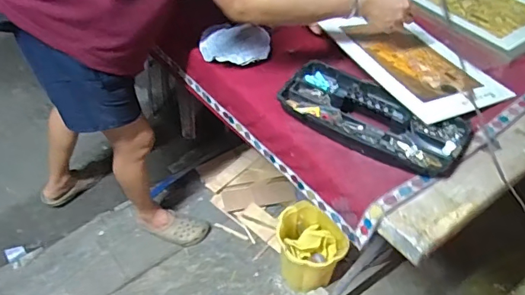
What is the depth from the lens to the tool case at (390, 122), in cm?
94.3
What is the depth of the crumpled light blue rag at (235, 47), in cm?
110.8
